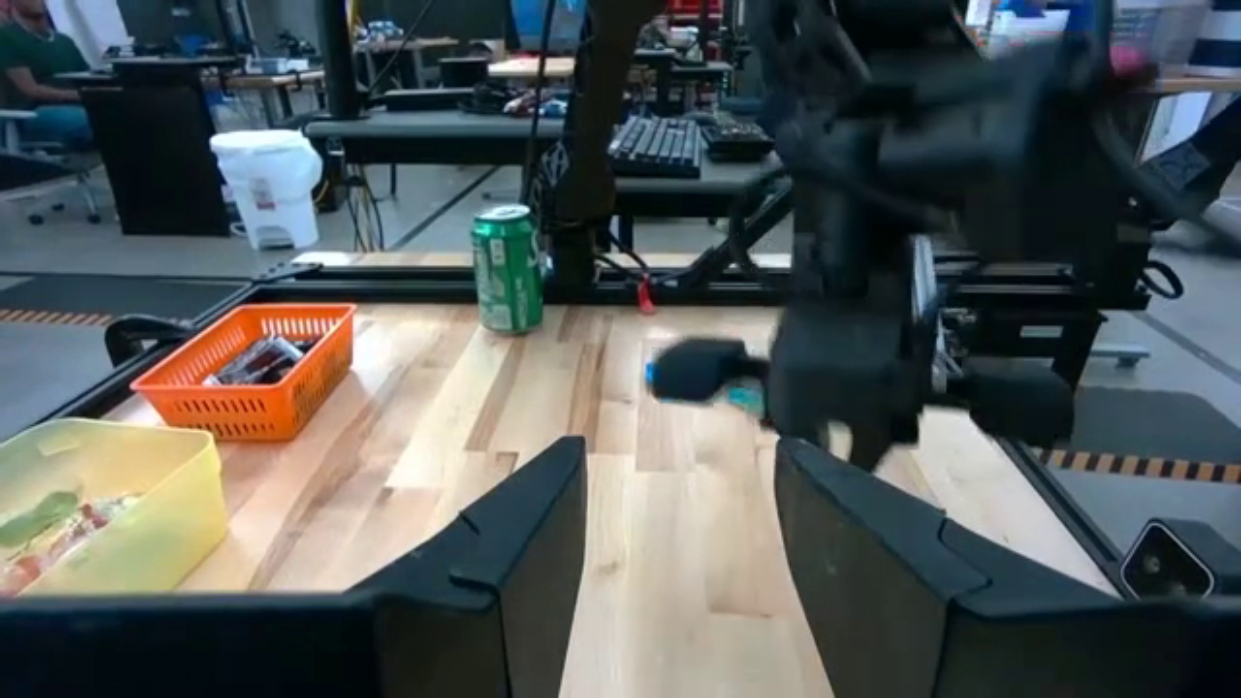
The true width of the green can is 6.1 cm.
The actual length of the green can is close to 12.4 cm.
